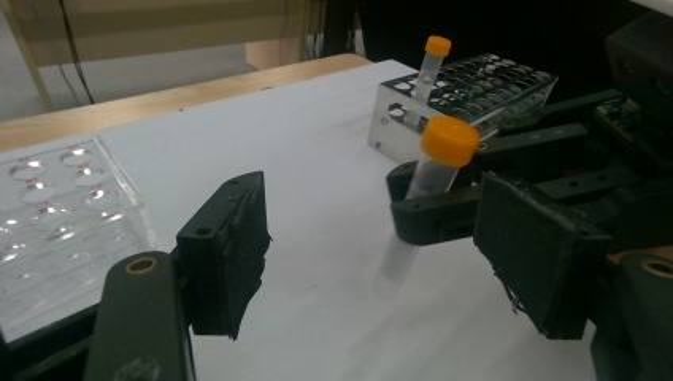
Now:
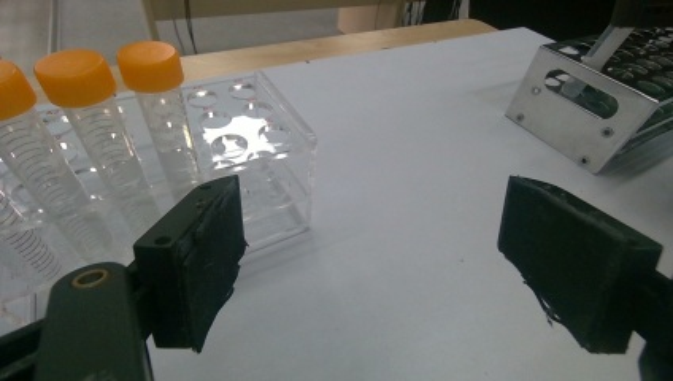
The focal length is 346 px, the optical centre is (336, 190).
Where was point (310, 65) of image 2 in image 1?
[183, 113]
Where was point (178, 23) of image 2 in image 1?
[65, 68]
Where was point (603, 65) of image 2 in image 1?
[429, 97]
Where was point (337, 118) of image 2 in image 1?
[206, 164]
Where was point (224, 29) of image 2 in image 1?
[125, 69]
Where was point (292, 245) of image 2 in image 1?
hidden
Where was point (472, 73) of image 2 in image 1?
[341, 107]
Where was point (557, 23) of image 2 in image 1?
hidden
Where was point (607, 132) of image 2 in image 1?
hidden
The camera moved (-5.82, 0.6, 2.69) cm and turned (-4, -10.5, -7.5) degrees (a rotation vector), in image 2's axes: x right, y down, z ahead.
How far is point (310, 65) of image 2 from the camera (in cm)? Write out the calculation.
In image 1: (183, 113)
Lens distortion: small
Corrected for the turn = (183, 113) rotated by (4, 10.5, 7.5) degrees = (264, 78)
Parallax in x = 264 - 310 = -46 px
Pixels from centre = 264 - 336 = -72 px
Depth = (focal length · move right - pixels from centre · move ahead) / parallax = (346 · (-5.82) - (-72) · 2.69) / (-46) = (-2013.72 - (-193.68)) / (-46) = -1820.04 / (-46) = 39.6 cm
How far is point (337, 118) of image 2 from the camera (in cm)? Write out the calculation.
In image 1: (206, 164)
Lens distortion: small
Corrected for the turn = (206, 164) rotated by (4, 10.5, 7.5) degrees = (279, 129)
Parallax in x = 279 - 337 = -58 px
Pixels from centre = 279 - 336 = -57 px
Depth = (focal length · move right - pixels from centre · move ahead) / parallax = (346 · (-5.82) - (-57) · 2.69) / (-58) = (-2013.72 - (-153.33)) / (-58) = -1860.39 / (-58) = 32.1 cm
